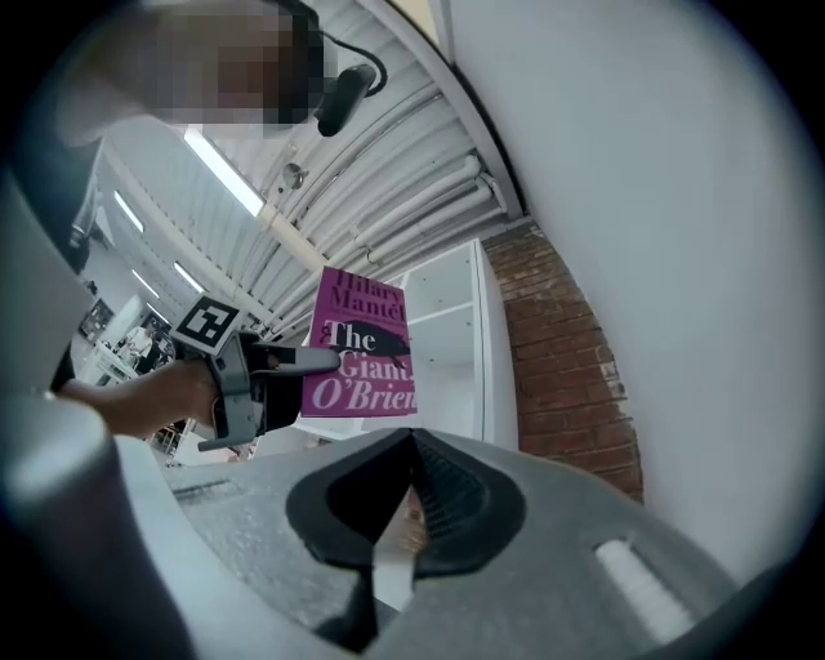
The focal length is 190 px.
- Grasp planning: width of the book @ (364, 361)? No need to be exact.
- 16 cm, roughly.
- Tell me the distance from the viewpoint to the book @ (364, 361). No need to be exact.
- I'd say 27 cm.
